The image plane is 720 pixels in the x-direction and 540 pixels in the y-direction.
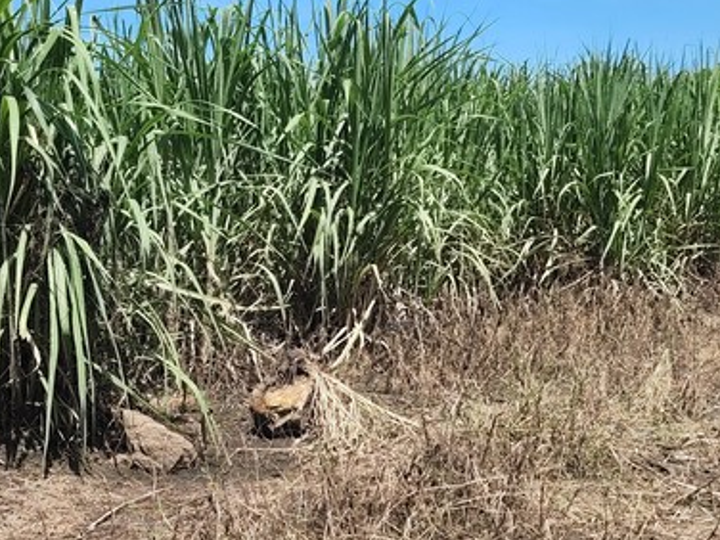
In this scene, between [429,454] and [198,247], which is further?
[198,247]

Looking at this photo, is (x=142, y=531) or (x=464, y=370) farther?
(x=464, y=370)

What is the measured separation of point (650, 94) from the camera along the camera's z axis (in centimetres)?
645

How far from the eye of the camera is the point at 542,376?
14.3 ft

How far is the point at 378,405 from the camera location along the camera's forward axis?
3.91m

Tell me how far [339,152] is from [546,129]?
1.84 meters

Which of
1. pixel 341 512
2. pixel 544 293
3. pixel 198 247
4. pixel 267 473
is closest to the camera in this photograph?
pixel 341 512

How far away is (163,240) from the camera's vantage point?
3878mm

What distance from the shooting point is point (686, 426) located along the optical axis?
3.84m

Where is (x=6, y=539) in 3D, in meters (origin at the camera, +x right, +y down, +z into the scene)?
(-0.87, 0.66, 2.73)

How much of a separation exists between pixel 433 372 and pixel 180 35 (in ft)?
5.39

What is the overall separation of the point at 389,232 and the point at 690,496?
1819 millimetres

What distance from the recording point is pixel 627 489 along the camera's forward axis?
10.7 feet

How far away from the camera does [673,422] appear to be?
3880mm

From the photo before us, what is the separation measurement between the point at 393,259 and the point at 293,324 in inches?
21.1

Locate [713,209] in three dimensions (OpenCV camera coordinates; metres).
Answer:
(1.99, -0.34, 6.56)

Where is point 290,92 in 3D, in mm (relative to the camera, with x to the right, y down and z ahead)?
(-295, -743, 4771)

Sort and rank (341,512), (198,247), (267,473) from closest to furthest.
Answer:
(341,512)
(267,473)
(198,247)

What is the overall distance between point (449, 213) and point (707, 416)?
144cm

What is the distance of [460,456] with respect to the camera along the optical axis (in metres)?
3.05

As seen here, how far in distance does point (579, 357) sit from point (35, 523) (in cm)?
244

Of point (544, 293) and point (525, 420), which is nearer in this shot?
point (525, 420)

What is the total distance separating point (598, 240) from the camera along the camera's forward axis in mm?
6008
